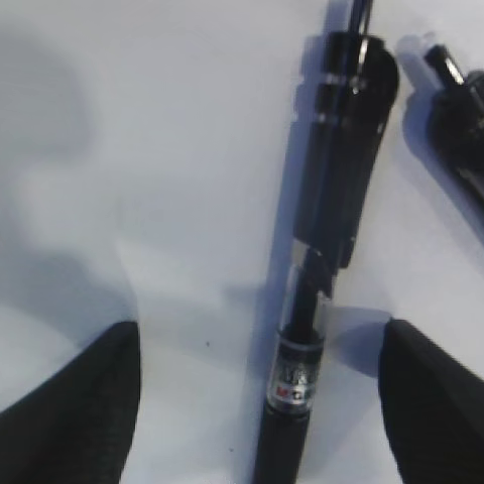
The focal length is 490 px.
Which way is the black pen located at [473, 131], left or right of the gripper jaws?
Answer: right
